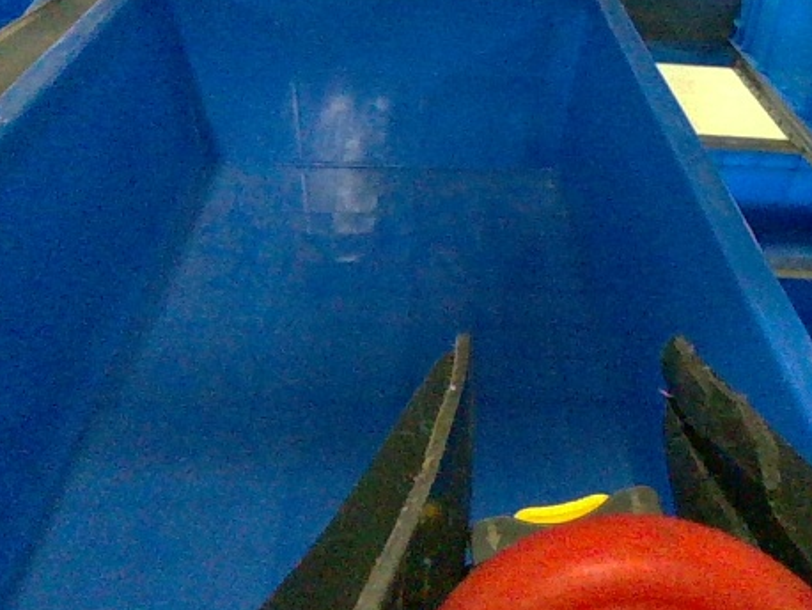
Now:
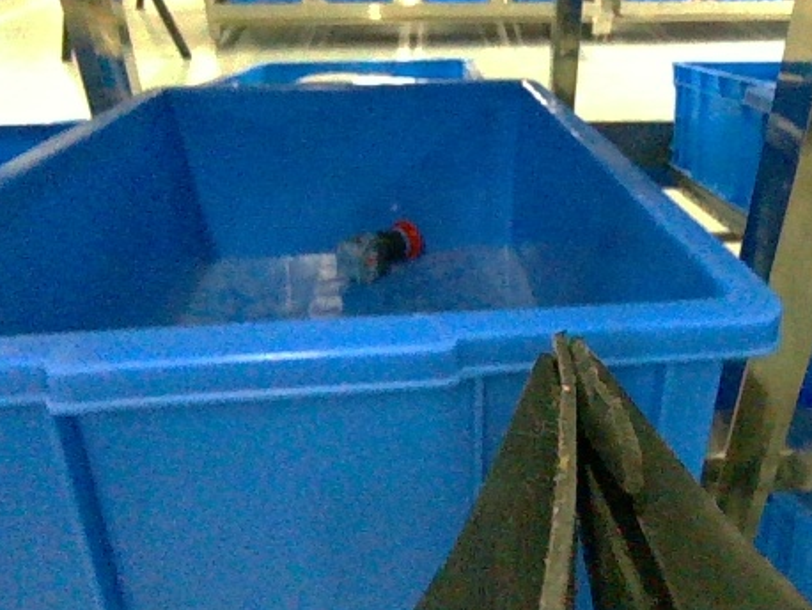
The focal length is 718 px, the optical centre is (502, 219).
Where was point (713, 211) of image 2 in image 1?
[773, 110]
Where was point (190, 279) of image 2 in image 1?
[194, 194]
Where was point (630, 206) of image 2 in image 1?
[737, 300]
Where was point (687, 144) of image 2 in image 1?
[756, 26]
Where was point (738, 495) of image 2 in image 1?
hidden
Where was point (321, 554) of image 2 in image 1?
out of view
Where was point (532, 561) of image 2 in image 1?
on the gripper
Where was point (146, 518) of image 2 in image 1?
out of view
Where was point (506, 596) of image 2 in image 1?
on the gripper
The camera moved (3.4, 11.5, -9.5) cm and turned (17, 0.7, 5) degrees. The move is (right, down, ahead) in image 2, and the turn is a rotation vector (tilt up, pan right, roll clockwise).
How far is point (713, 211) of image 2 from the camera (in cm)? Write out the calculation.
In image 1: (773, 110)
Lens distortion: small
Without the rotation = (773, 110) rotated by (-17, -0.7, -5) degrees = (760, 302)
Parallax in y = 302 - 211 = 91 px
Pixels from centre = 302 - 219 = 83 px
Depth = (focal length * move down - pixels from centre * move ahead) / parallax = (718 * 11.5 - 83 * (-9.5)) / 91 = (8257 - (-788.5)) / 91 = 9045.5 / 91 = 99.4 cm
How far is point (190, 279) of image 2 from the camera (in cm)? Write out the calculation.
In image 1: (194, 194)
Lens distortion: small
Without the rotation = (194, 194) rotated by (-17, -0.7, -5) degrees = (179, 441)
Parallax in y = 441 - 279 = 162 px
Pixels from centre = 441 - 219 = 222 px
Depth = (focal length * move down - pixels from centre * move ahead) / parallax = (718 * 11.5 - 222 * (-9.5)) / 162 = (8257 - (-2109)) / 162 = 10366 / 162 = 64.0 cm
